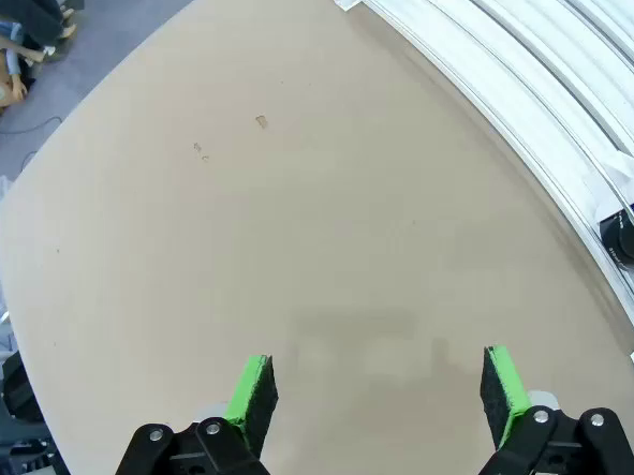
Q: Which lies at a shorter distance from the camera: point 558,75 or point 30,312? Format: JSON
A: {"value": "point 558,75"}
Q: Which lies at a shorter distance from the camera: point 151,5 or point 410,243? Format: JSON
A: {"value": "point 410,243"}
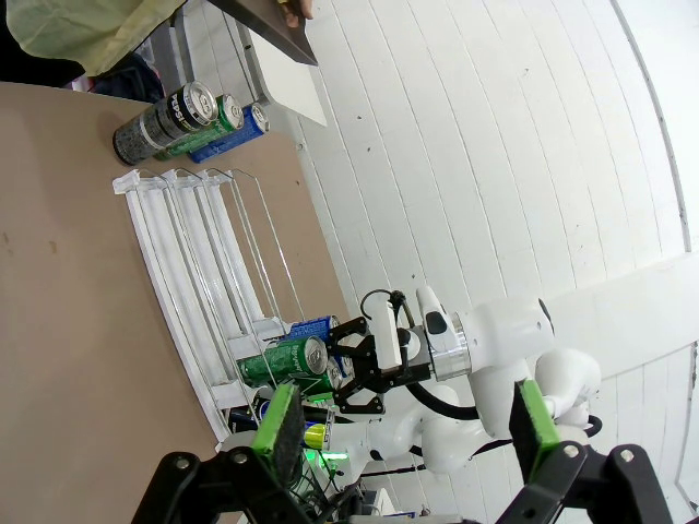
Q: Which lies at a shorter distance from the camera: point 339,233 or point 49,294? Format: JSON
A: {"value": "point 49,294"}
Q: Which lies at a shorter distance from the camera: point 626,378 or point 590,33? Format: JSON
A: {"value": "point 590,33"}
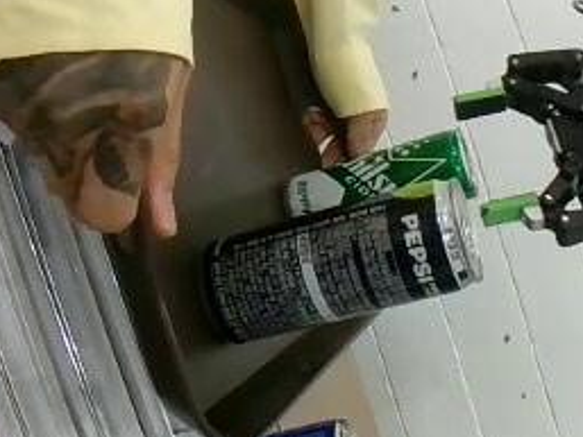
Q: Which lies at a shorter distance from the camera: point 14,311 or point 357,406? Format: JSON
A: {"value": "point 14,311"}
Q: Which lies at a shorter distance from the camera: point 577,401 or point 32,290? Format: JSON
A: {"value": "point 32,290"}
